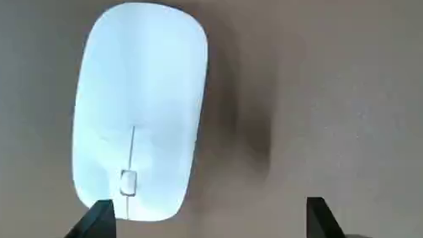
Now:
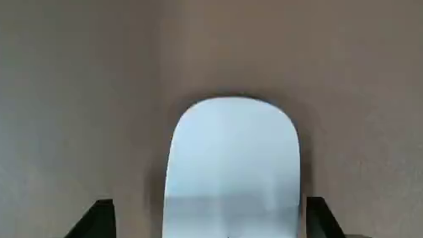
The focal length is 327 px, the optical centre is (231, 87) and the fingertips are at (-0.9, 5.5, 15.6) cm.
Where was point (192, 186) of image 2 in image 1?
[103, 86]
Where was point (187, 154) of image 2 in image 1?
[100, 56]
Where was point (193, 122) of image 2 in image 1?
[109, 25]
